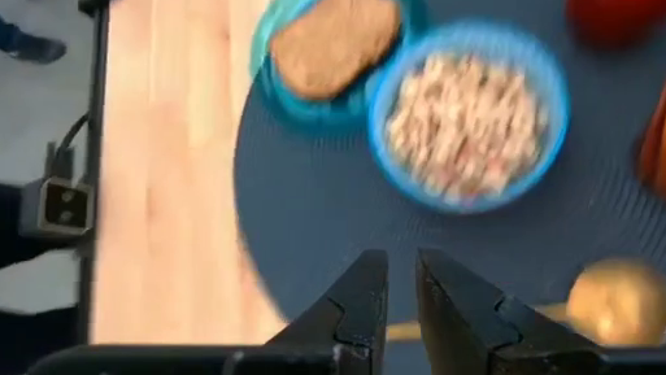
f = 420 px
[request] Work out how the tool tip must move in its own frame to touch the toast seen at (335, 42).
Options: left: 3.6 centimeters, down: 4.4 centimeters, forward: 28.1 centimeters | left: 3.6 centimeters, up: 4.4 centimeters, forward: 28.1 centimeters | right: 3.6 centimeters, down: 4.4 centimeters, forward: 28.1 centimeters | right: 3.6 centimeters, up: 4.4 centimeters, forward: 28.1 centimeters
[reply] left: 3.6 centimeters, up: 4.4 centimeters, forward: 28.1 centimeters
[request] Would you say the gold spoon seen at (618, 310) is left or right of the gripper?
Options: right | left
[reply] right
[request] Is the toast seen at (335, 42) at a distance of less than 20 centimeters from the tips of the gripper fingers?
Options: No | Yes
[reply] No
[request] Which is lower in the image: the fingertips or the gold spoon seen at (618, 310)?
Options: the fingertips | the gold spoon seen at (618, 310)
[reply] the gold spoon seen at (618, 310)
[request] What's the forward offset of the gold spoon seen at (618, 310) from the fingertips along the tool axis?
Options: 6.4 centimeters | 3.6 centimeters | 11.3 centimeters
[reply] 11.3 centimeters
